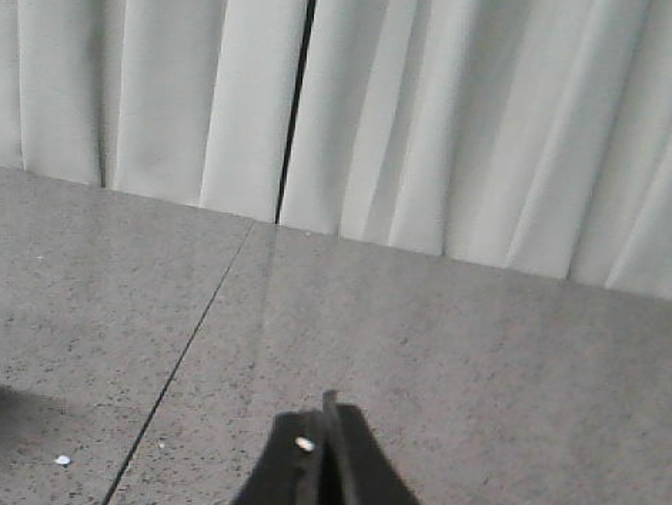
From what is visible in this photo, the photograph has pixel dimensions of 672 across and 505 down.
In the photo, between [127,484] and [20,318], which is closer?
[127,484]

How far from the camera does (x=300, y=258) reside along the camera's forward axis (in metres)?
0.705

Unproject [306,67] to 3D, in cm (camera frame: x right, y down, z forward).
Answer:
(-3.1, -18.8, 72.2)

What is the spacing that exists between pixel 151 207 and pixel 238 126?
0.427 ft

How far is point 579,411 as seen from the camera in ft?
1.757

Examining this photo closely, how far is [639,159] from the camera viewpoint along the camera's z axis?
2.441ft

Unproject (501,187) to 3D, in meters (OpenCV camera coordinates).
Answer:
(0.176, -0.069, 0.763)

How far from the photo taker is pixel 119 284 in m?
0.584

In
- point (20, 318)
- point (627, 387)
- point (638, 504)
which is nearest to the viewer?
point (638, 504)

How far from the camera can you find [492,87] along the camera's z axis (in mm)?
727

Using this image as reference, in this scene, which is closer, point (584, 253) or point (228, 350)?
point (228, 350)

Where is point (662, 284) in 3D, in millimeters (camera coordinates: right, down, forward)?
(357, 36, 790)

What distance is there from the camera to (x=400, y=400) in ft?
1.652

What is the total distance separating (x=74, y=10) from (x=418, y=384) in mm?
505

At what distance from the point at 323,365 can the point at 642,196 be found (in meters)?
0.425

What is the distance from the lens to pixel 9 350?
0.467 m

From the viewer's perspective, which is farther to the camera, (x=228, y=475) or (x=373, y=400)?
(x=373, y=400)

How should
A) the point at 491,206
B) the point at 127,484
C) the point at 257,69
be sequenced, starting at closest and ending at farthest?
the point at 127,484
the point at 257,69
the point at 491,206

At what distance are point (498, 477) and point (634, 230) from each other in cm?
41.9

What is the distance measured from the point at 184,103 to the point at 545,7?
0.375 meters

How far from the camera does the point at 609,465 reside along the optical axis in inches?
18.82

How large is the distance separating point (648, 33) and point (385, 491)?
2.356ft

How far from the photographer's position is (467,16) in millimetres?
679
